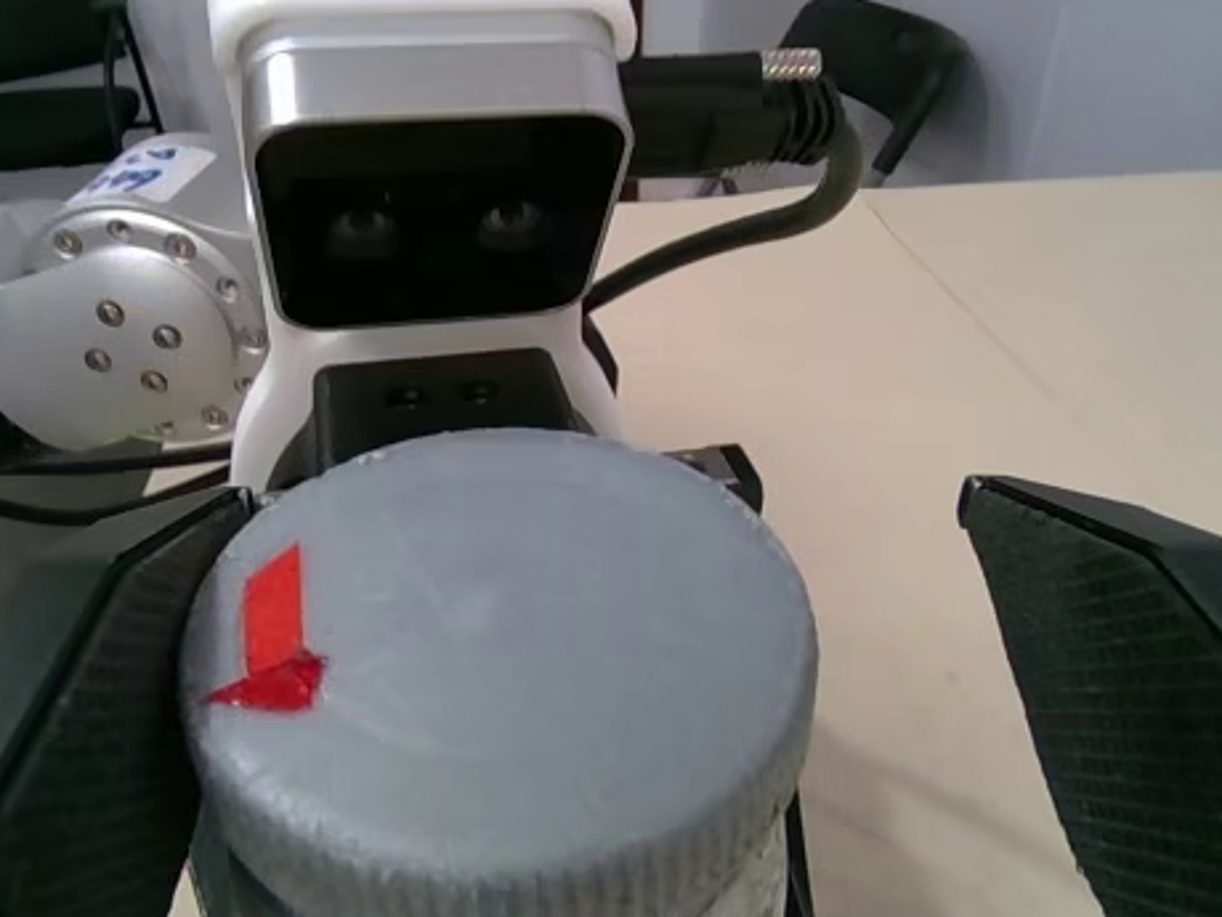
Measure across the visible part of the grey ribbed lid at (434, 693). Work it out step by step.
Physical size ≈ 4.3 cm
Edges: (184, 693), (811, 693)
Size in the image = 811 - 184 = 627 px
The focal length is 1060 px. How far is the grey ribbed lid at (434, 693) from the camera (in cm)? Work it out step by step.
Depth = focal length * physical size / size in the image = 1060 * 4.3 / 627 = 7.3 cm
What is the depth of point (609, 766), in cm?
6.5
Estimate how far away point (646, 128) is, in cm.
12.9
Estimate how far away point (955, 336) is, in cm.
53.6
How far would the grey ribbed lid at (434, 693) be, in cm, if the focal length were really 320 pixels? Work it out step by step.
Depth = focal length * physical size / size in the image = 320 * 4.3 / 627 = 2.2 cm
